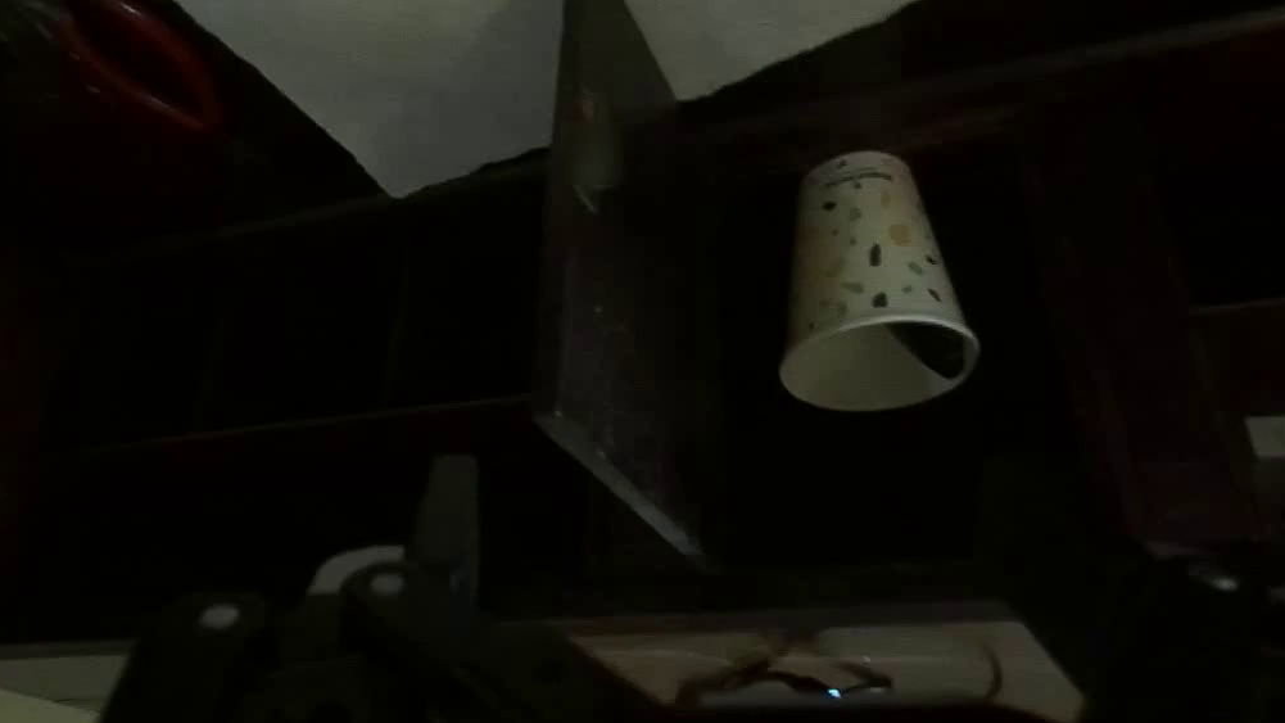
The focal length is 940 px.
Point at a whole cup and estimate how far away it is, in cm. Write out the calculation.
Position in the image: (868, 270)
Endpoints: (792, 273), (954, 292)
Size in pixels = sqrt((954 - 792)^2 + (292 - 273)^2) = 163 px
Real size ≈ 7.4 cm
Distance from the camera = focal length * real size / size in pixels = 940 * 7.4 / 163 = 42.7 cm
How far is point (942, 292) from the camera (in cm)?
42.3
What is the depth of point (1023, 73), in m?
0.436
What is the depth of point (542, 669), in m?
0.091
